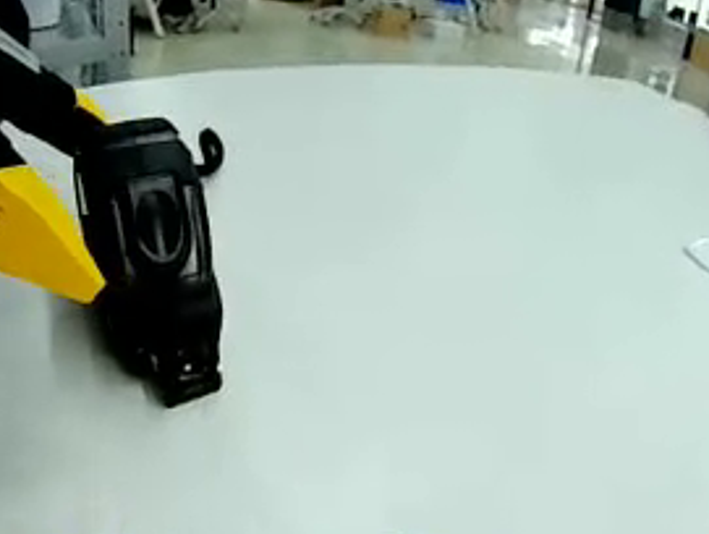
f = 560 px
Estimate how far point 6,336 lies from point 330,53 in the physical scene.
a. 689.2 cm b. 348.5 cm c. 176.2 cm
b
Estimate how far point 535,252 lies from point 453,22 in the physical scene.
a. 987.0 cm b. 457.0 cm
b
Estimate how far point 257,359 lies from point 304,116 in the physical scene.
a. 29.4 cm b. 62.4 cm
a
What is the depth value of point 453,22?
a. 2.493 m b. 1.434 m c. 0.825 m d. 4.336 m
d
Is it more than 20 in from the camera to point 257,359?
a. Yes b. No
b
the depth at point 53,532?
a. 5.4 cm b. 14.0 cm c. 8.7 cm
b
